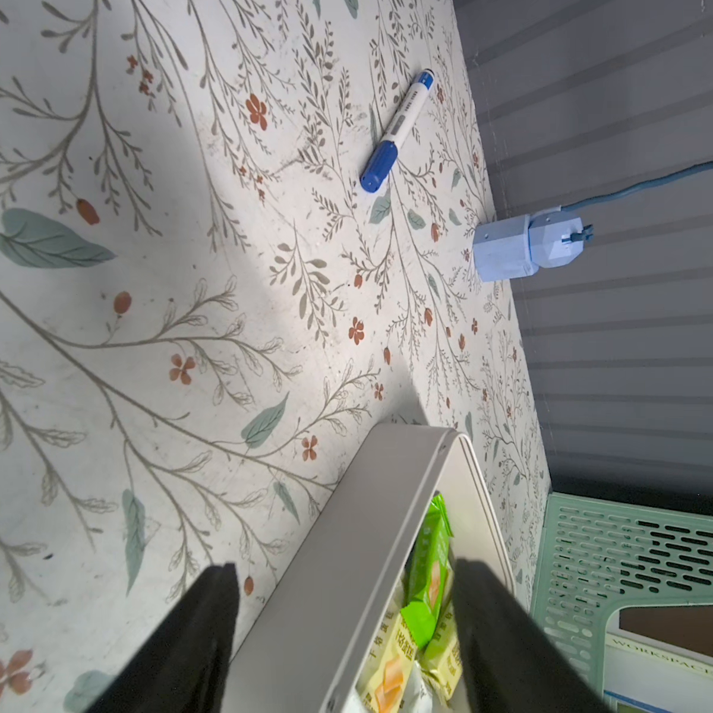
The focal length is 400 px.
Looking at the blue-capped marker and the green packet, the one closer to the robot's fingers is the green packet.
